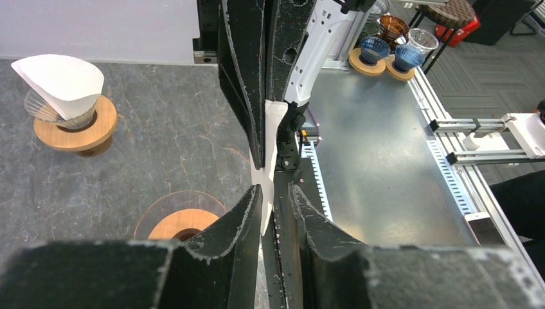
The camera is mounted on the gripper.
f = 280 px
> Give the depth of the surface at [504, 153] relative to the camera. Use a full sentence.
The distance from the camera to the surface at [504, 153] comes out to 0.773m.
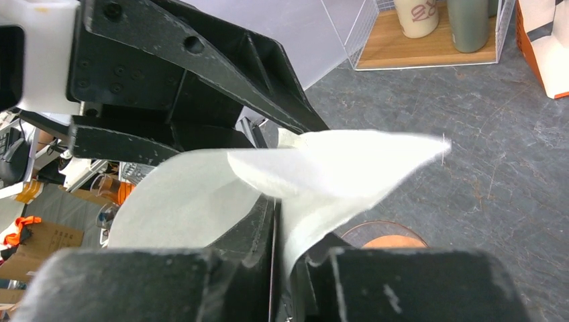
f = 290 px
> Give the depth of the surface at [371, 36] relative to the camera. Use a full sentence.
The distance from the camera to the surface at [371, 36] comes out to 0.749m.
